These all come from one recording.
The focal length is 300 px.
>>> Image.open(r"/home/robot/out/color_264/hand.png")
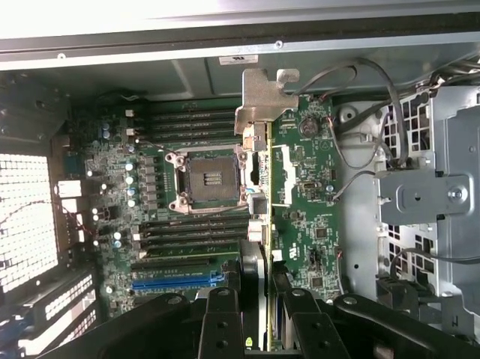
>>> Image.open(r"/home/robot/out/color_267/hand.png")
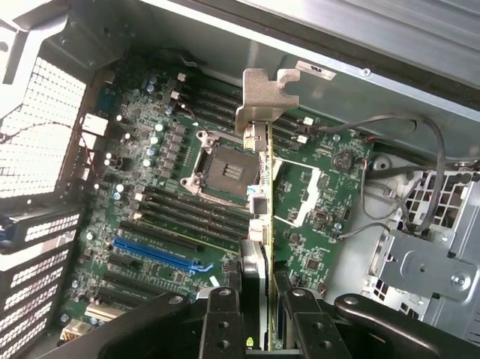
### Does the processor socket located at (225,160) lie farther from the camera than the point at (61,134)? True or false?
True

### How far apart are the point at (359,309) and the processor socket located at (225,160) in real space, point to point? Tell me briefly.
Roughly 0.246 meters in a straight line.

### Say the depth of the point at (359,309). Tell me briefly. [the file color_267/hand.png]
Looks like 0.100 meters.

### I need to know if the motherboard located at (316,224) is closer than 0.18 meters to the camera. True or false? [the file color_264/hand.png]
False

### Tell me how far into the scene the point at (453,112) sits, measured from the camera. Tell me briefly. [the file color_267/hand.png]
0.191 meters.

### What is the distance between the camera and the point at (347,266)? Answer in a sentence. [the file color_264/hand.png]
It's about 0.362 meters away.

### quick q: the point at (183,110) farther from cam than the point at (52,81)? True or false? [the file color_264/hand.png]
True

